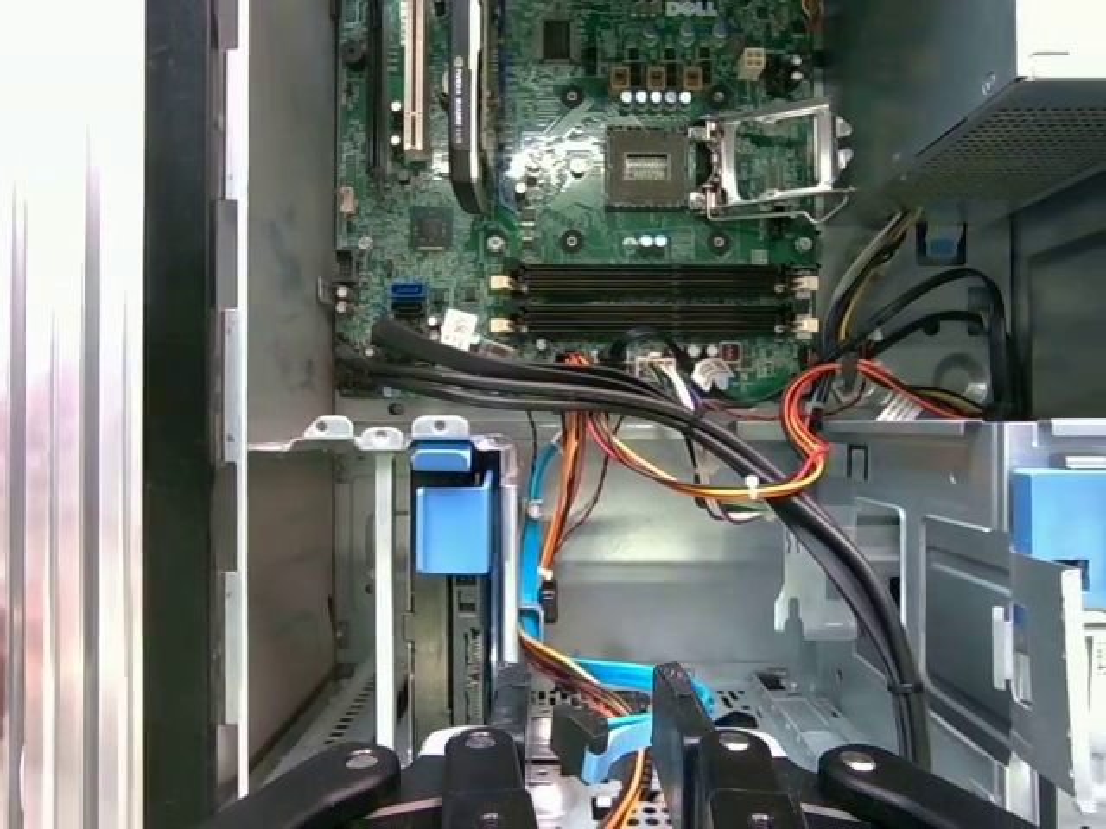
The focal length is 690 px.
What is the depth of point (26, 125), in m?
0.367
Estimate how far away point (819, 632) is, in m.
0.306
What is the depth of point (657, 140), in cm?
34.9
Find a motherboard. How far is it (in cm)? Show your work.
Location: (531, 145)
Endpoints: (337, 198), (756, 198)
Size in the image = 756 - 337 = 419 px
Physical size ≈ 21.3 cm
Distance = focal length × physical size / size in the image = 690 × 21.3 / 419 = 35.1 cm
